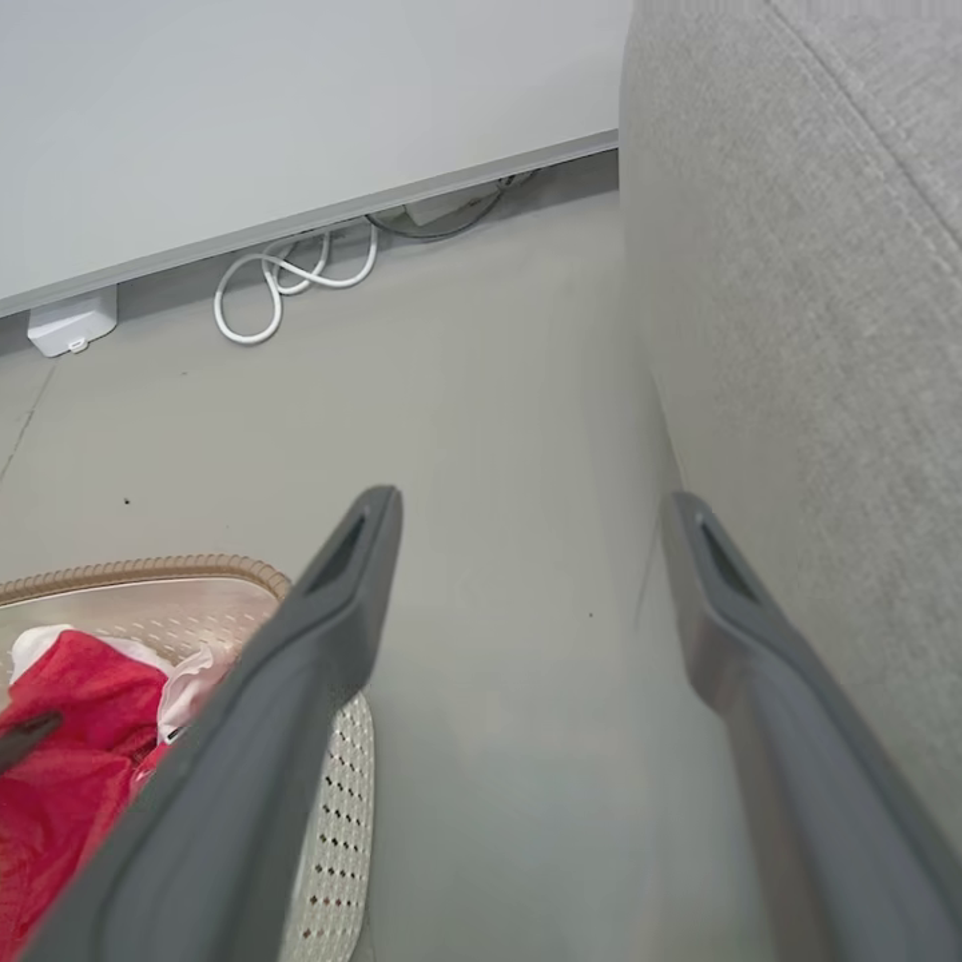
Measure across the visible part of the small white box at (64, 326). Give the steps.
Actual size: about 10.2 cm
Endpoints: (29, 337), (116, 312)
Size in pixels = sqrt((116 - 29)^2 + (337 - 312)^2) = 91 px
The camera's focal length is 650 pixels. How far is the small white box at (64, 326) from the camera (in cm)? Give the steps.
Depth = focal length * actual size / size in pixels = 650 * 10.2 / 91 = 72.9 cm
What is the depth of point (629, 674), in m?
0.431
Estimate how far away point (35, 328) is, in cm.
74.2
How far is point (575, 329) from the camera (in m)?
0.624
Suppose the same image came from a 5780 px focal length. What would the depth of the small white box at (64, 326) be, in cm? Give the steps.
Depth = focal length * actual size / size in pixels = 5780 * 10.2 / 91 = 647.9 cm
